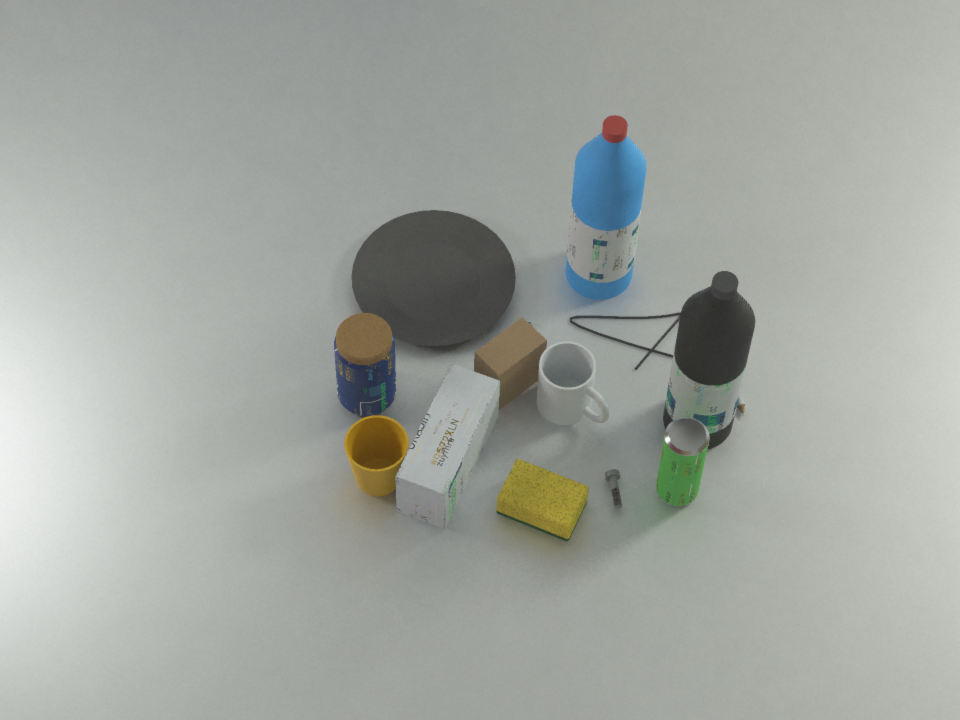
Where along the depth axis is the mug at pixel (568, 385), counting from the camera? 9.2 ft.
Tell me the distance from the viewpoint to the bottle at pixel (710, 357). 8.5 ft.
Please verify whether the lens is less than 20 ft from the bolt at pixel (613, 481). Yes.
